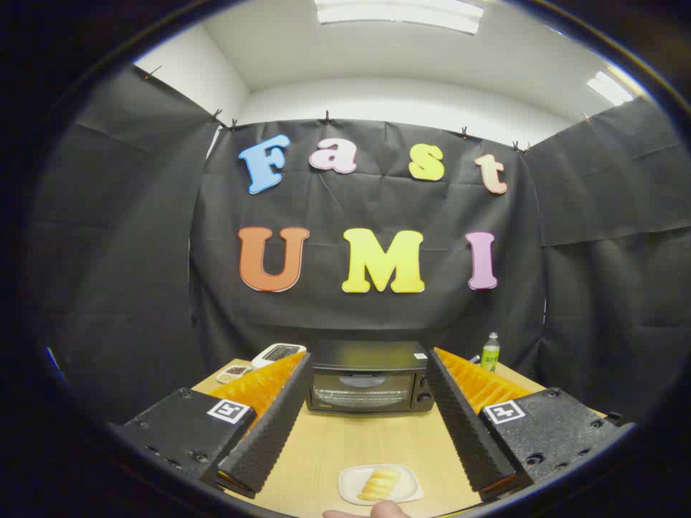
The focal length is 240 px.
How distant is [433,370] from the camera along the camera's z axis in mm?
121

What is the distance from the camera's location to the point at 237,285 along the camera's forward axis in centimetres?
92.1

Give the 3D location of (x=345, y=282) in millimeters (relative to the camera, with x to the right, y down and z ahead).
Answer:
(-2, 105, 927)

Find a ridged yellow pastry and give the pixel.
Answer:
(378,483)

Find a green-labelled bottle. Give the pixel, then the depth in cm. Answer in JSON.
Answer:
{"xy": [489, 352], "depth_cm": 59.0}

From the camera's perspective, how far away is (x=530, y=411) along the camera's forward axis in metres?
0.046

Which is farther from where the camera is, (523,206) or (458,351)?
(523,206)

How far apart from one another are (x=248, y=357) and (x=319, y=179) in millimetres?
963

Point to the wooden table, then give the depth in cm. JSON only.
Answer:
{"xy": [367, 443], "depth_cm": 35.6}

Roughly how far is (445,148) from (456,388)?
1345mm

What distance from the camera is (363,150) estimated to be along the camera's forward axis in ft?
3.506

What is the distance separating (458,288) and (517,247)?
0.409m

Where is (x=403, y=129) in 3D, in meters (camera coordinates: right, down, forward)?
(0.294, -0.834, 1.093)

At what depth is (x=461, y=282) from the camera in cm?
90.7

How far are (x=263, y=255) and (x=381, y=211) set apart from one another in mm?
552

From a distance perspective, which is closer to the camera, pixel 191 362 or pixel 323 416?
pixel 323 416

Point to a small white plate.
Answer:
(347, 483)

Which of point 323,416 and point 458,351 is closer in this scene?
point 323,416

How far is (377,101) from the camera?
1187mm

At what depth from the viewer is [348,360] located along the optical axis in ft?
1.708

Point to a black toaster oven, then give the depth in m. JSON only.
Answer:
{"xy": [370, 378], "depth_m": 0.448}

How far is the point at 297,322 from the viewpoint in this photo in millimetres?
871
